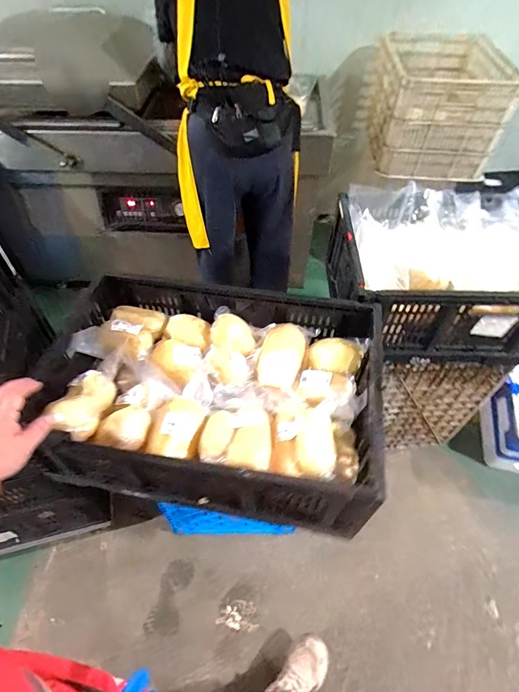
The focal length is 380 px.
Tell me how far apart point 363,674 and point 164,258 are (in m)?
1.679

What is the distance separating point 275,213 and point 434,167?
0.614 m

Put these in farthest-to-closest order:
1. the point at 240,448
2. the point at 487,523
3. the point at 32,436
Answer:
the point at 487,523 → the point at 240,448 → the point at 32,436

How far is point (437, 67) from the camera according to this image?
1668 millimetres

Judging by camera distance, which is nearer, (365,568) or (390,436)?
(365,568)

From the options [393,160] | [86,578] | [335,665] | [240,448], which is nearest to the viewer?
[240,448]

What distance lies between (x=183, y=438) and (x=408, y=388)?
0.731 meters

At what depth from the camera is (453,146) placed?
140.4 centimetres

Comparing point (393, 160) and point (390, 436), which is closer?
point (390, 436)

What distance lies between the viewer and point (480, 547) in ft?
3.990

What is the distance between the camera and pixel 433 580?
3.732 ft

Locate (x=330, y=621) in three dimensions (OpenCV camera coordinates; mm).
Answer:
(203, 795, 1038)

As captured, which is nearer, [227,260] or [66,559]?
[66,559]

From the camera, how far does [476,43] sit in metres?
1.618

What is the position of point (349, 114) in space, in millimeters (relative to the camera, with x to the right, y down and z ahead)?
(421, -1088, 1919)

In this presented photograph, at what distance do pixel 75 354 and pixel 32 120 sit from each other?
3.308 ft

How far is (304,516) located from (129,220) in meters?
1.433

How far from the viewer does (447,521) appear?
1250 mm

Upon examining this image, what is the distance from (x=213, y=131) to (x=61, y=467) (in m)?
0.941

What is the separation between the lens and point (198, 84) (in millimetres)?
1086

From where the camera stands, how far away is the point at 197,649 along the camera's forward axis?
997 millimetres

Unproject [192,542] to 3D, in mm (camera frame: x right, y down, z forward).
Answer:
(-217, 639, 1165)

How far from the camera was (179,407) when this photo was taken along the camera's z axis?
2.222 ft
